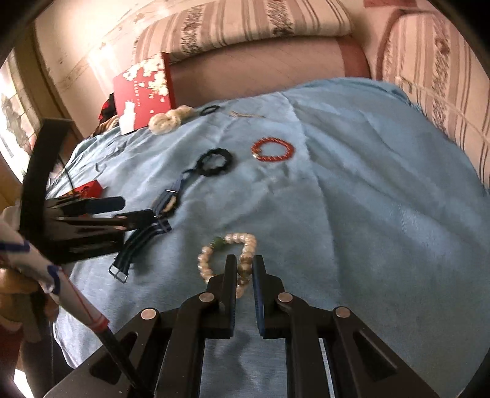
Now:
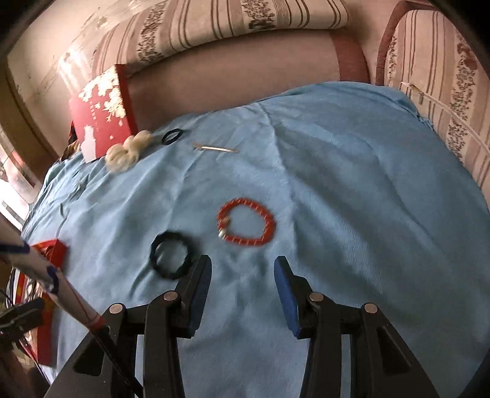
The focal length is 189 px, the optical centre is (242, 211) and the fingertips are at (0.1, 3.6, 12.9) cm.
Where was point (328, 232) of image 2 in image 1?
[332, 151]
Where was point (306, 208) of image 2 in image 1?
[315, 139]
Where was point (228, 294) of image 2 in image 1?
[262, 186]
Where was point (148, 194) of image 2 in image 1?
[193, 140]
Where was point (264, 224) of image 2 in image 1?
[286, 149]
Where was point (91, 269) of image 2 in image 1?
[133, 194]
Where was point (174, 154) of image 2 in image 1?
[213, 119]
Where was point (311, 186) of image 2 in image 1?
[319, 128]
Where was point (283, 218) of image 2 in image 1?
[299, 145]
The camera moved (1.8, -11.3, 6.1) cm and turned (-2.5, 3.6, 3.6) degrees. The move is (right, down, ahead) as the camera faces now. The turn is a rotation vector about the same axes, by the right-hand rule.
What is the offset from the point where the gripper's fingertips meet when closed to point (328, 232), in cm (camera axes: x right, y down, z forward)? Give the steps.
In image 1: (332, 151)
Lens distortion: too large to triangulate
Estimated depth ≈ 15.8 cm
Right of the camera ≈ 7.9 cm
Down from the camera ≈ 1.9 cm
Offset = (right, down, depth) - fingertips = (7.9, 1.9, 15.8) - (0.1, 3.6, 12.9) = (7.8, -1.7, 2.9) cm
Would closing now pinch that exact spot? no
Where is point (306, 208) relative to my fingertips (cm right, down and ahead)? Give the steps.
In image 1: (315, 139)
Lens distortion: too large to triangulate
Estimated depth ≈ 17.5 cm
Right of the camera ≈ 6.3 cm
Down from the camera ≈ -0.2 cm
Offset = (right, down, depth) - fingertips = (6.3, -0.2, 17.5) - (0.1, 3.6, 12.9) = (6.2, -3.8, 4.6) cm
Would closing now pinch that exact spot? no
